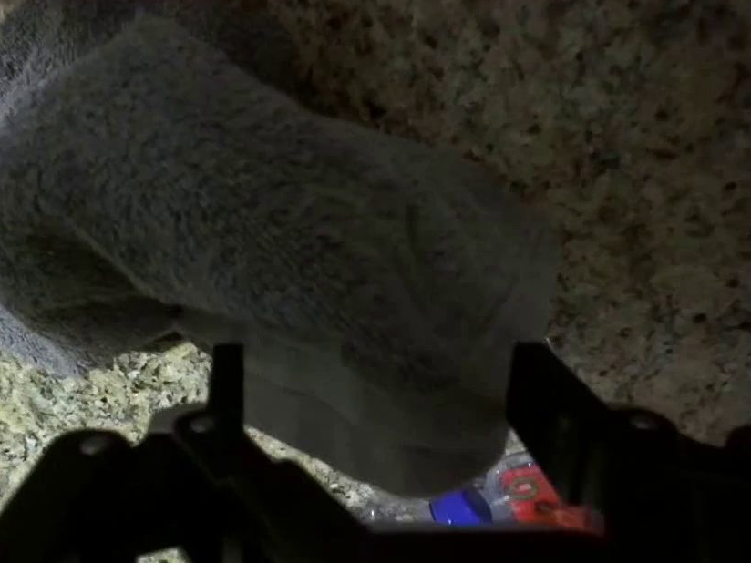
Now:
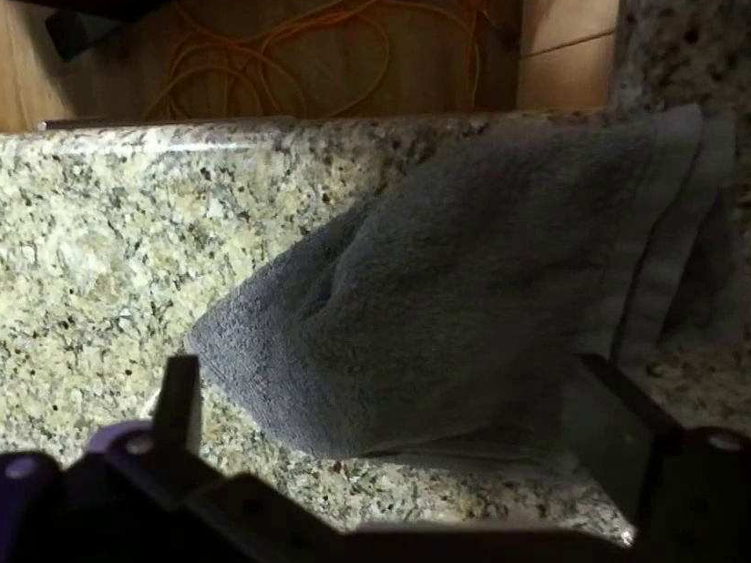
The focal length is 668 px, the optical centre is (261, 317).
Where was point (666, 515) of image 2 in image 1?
on the gripper
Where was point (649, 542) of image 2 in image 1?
on the gripper
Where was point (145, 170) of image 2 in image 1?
out of view
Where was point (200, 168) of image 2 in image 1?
out of view
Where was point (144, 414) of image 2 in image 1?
out of view
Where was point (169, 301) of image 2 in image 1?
out of view
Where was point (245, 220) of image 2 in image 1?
out of view
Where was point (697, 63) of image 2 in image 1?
out of view
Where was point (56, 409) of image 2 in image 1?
out of view
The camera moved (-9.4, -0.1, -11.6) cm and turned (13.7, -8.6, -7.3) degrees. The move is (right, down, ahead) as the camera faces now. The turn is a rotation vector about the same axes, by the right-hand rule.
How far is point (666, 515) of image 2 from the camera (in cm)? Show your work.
In image 1: it moves with the camera, so can't triangulate
Estimated depth: about 9.1 cm
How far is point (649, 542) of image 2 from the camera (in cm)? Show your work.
In image 1: it moves with the camera, so can't triangulate
Estimated depth: about 8.5 cm
